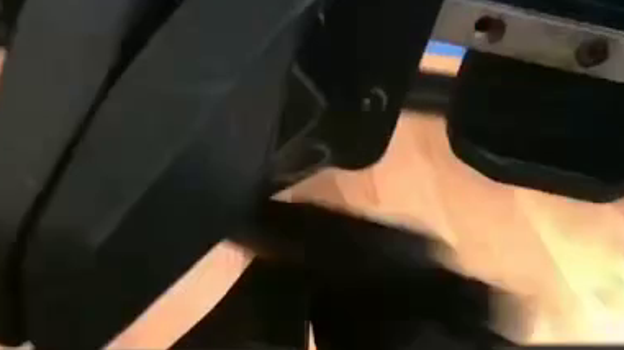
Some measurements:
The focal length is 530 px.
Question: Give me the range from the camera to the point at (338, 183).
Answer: 41.7 centimetres.

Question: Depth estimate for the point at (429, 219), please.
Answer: 40.3 centimetres.

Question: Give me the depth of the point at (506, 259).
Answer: 38.2 centimetres.

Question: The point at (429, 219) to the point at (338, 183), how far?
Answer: 7.3 centimetres.

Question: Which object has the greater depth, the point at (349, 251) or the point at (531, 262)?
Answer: The point at (531, 262).

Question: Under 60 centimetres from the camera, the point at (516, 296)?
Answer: Yes.

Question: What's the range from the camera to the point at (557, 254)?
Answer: 39.8 centimetres.

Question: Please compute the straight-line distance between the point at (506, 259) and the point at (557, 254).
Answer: 4.3 centimetres.

